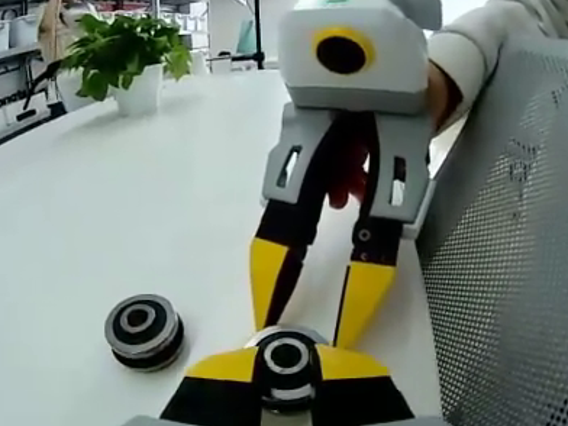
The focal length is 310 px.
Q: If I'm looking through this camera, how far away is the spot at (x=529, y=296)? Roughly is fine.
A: ~12 centimeters.
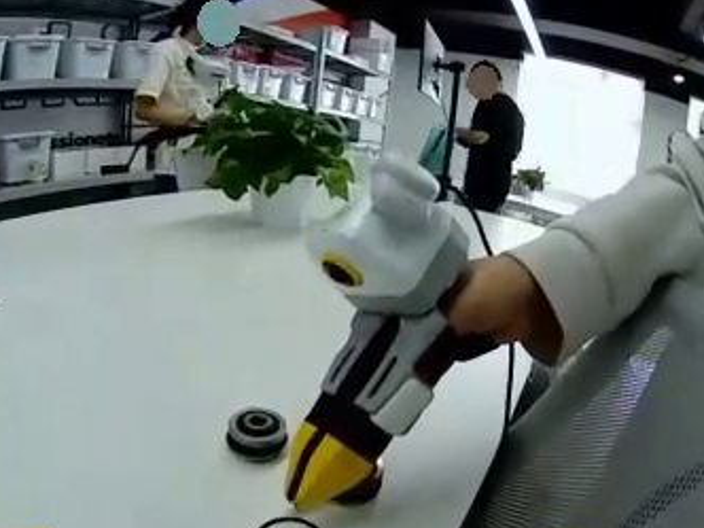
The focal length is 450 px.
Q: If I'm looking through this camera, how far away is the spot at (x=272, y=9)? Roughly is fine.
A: ~369 centimeters.
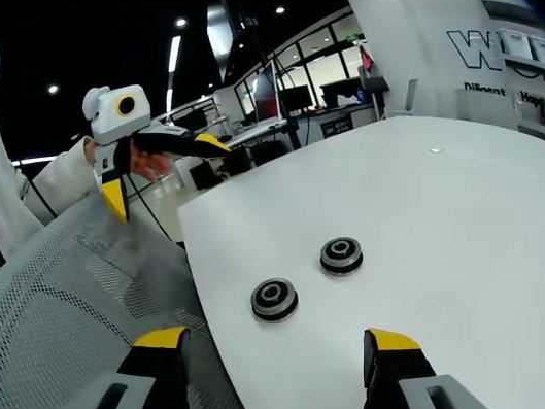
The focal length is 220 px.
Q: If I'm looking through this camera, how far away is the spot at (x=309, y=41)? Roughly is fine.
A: ~300 centimeters.
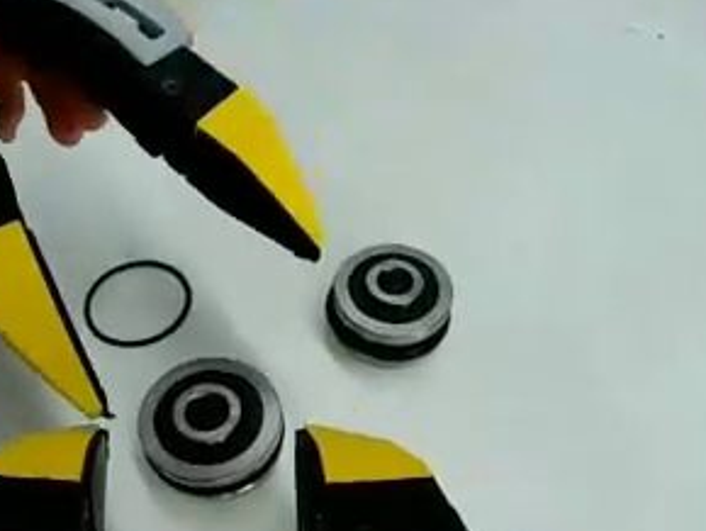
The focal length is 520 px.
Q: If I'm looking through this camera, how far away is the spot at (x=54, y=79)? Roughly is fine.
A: ~14 centimeters.
